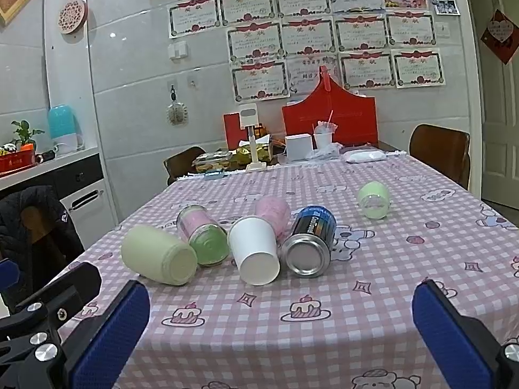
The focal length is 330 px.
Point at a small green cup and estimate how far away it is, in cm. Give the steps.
Location: (375, 200)
Opposite edges: (373, 181), (373, 219)
Span in pixels = 219 - 181 = 38 px
Physical span ~ 7.1 cm
Distance from the camera = focal length * physical span / span in pixels = 330 * 7.1 / 38 = 61.7 cm
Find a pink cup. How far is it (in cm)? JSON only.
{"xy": [274, 210], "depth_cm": 56.5}
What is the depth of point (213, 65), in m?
1.59
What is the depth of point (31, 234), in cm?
100.9
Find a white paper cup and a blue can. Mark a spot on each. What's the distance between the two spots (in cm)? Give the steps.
White paper cup: pixel (250, 237), depth ~ 44.4 cm
Blue can: pixel (306, 251), depth ~ 41.5 cm
Offset across the image ~ 7.6 cm
Depth offset = 44.4 - 41.5 = 2.9 cm
Total distance = sqrt(offset across the image**2 + depth offset**2) = sqrt(7.6**2 + 2.9**2) = 8.1 cm
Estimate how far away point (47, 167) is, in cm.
127.7
